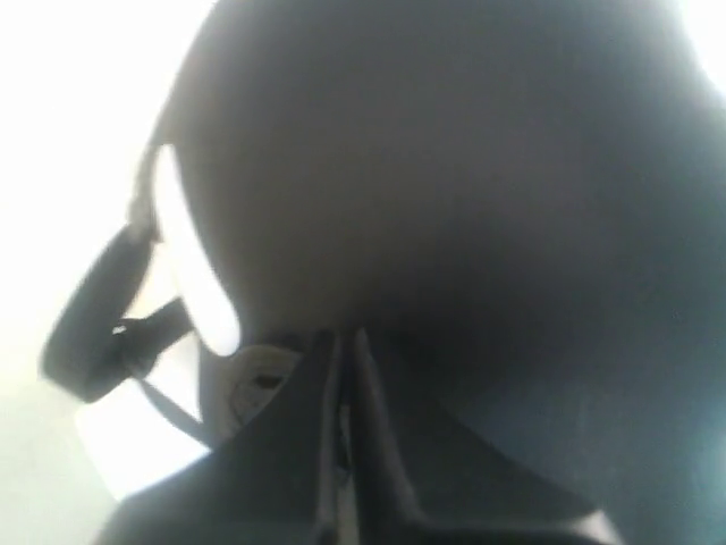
(1) What depth does the camera see the spot at pixel column 263, row 442 at in cm? Roughly is fine.
Solution: about 7 cm
(2) Can you tell how far the spot at pixel column 331, row 468 is from the camera in cm? Roughly is fine.
Solution: about 7 cm
(3) Could you estimate how far the spot at pixel column 326, row 450 is from the camera in cm? Roughly is fine.
Solution: about 7 cm
(4) Depth to the spot at pixel column 484, row 447, please. Measure in cm. Roughly is fine.
Solution: about 7 cm
(5) Tell me the distance from the viewpoint to the spot at pixel column 261, row 425. Measure in cm. Roughly is fine.
Solution: about 8 cm
(6) Depth estimate for the spot at pixel column 524, row 488, please. Measure in cm. Roughly is fine.
Solution: about 6 cm
(7) Is it more than 10 cm from the camera to the spot at pixel column 306, row 483? Reply YES or NO.
Solution: NO
(8) Estimate the real-world distance between the spot at pixel column 331, row 468 and the spot at pixel column 484, row 447. Measure in cm. Roughly is fine.
Solution: about 2 cm
